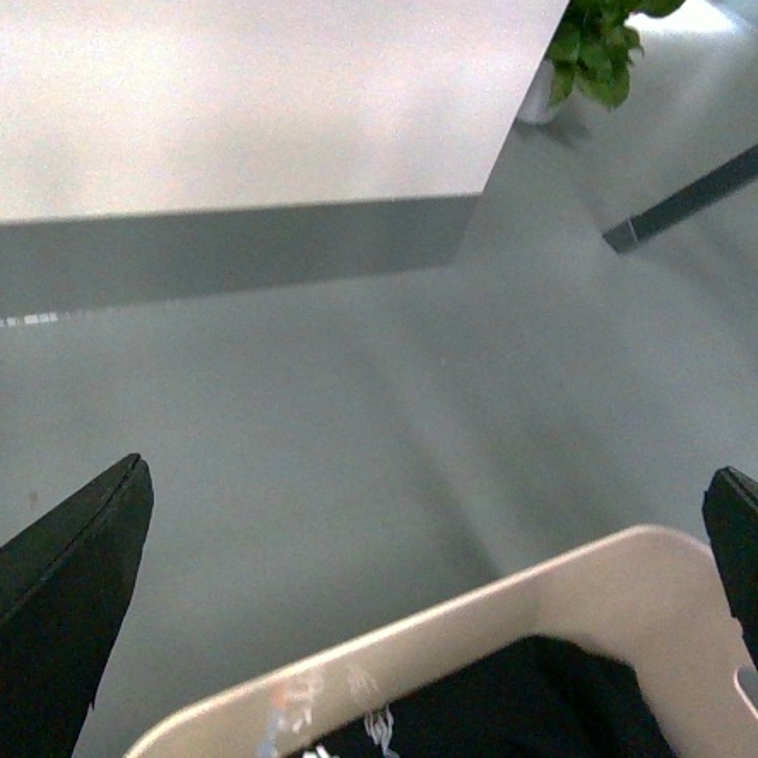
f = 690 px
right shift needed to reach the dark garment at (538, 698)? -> yes
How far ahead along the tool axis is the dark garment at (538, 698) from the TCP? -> 180 mm
